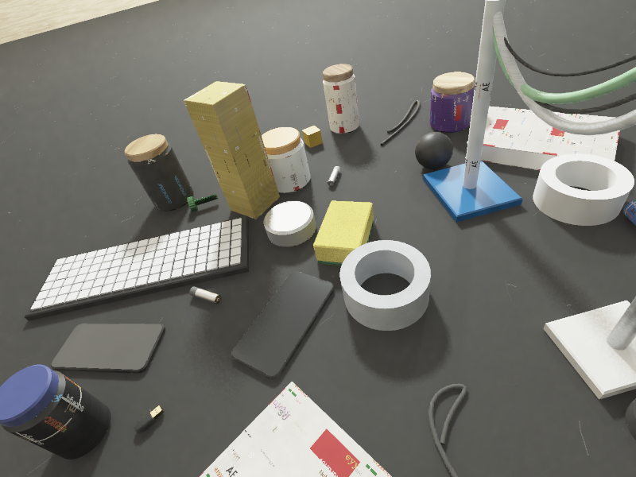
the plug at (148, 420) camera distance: 16 inches
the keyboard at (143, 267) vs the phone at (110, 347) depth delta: 4 inches
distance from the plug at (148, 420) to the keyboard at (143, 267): 10 inches
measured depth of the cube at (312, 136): 32 inches
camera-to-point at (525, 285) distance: 19 inches
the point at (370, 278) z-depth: 21 inches
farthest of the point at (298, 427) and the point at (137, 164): The point at (137, 164)
